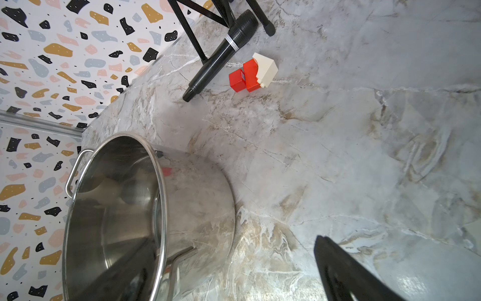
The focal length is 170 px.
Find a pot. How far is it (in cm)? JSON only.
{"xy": [152, 202], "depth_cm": 38.7}
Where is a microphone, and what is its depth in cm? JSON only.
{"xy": [243, 29], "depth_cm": 34.9}
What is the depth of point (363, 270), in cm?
6.8
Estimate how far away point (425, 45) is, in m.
0.228
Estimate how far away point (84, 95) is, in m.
0.638
